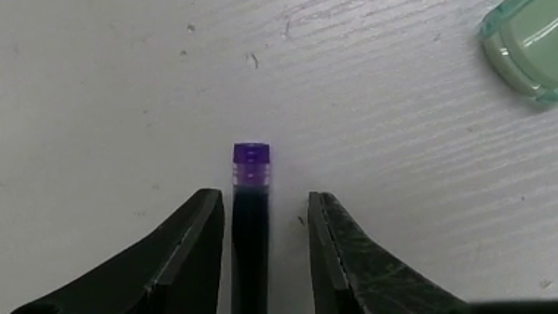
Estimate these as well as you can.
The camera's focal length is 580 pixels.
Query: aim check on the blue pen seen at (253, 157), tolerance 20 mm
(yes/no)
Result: yes
